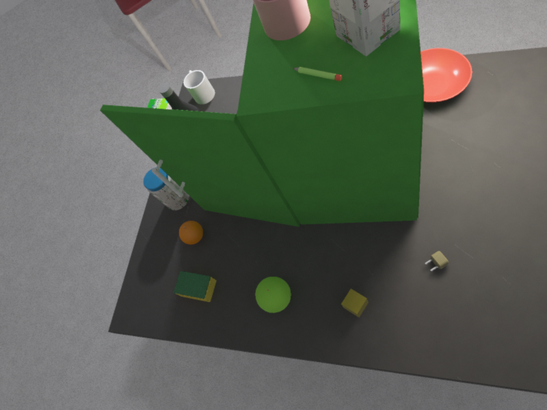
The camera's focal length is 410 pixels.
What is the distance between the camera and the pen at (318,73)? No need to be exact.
644mm
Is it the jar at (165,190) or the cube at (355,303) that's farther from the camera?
the jar
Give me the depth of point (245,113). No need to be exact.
663mm
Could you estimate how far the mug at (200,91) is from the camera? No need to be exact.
1303mm
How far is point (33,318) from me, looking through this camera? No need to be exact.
2073mm
